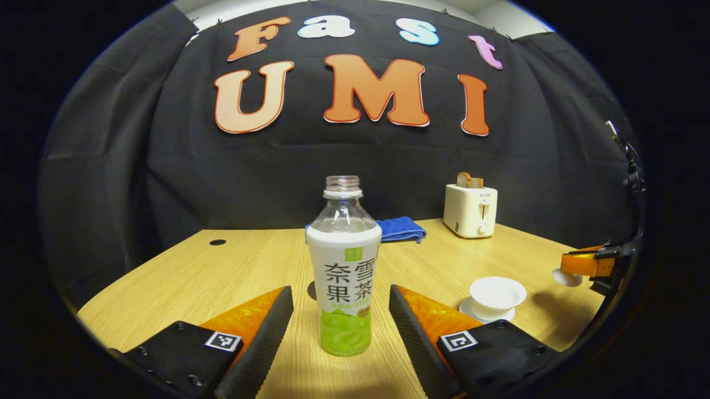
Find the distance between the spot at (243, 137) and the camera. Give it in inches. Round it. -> About 23 in.
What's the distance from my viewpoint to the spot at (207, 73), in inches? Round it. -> The depth is 20 in.
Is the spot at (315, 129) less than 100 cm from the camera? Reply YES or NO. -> YES
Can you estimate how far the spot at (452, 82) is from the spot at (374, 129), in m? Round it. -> I get 0.46 m.
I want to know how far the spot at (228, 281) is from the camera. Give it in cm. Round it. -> Maybe 29 cm.
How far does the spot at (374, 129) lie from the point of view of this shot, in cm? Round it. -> The depth is 65 cm.
